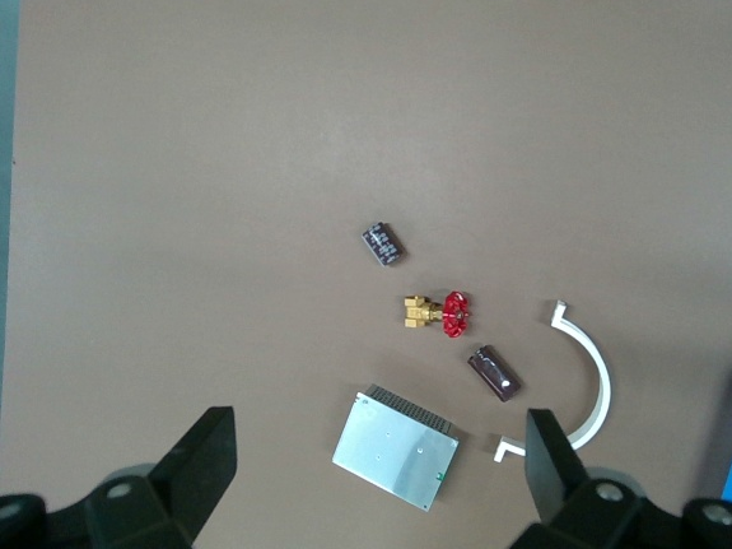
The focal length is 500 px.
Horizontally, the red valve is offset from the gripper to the right.
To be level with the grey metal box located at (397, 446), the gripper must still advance 39.6 centimeters.
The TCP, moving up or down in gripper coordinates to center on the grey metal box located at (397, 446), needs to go 20.5 centimeters down.
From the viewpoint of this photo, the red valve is 54.9 centimeters away.
